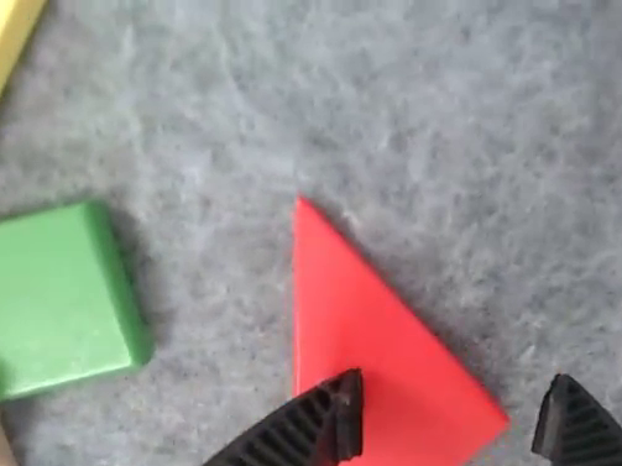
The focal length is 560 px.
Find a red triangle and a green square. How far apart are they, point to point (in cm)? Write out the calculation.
Red triangle: pixel (372, 360), depth ≈ 12.3 cm
Green square: pixel (58, 303), depth ≈ 11.1 cm
Difference across the image ≈ 6.3 cm
Depth difference = 12.3 - 11.1 = 1.2 cm
Total distance = sqrt(difference across the image^2 + depth difference^2) = sqrt(6.3^2 + 1.2^2) = 6.4 cm
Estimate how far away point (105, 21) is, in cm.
10.5
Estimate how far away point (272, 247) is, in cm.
11.7
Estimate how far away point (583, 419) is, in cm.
10.4
